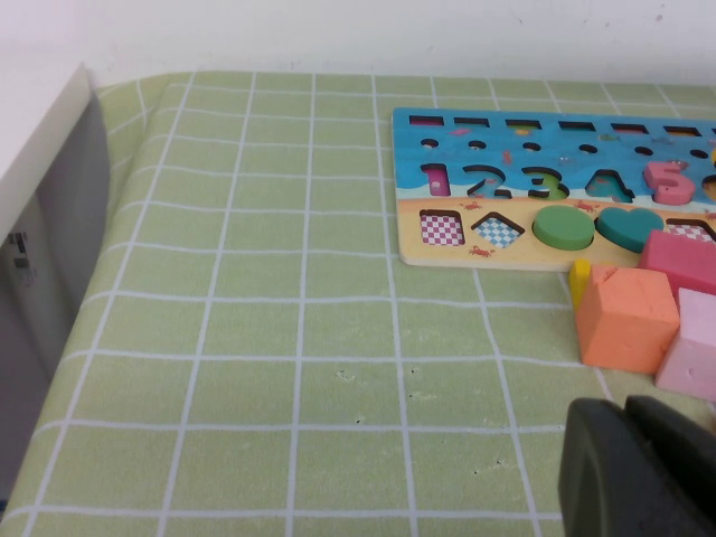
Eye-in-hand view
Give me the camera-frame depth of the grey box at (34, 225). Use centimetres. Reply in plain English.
Looking through the camera, the grey box at (34, 225) is about 64.8 centimetres away.
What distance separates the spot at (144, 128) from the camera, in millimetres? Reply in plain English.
From the viewpoint of this photo, the spot at (144, 128) is 586 millimetres away.
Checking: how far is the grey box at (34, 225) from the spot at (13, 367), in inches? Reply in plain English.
The distance from the grey box at (34, 225) to the spot at (13, 367) is 9.1 inches.
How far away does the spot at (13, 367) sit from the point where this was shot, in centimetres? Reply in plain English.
The z-distance from the camera to the spot at (13, 367) is 79.4 centimetres.
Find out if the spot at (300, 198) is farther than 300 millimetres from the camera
yes
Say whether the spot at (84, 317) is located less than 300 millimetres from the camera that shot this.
no
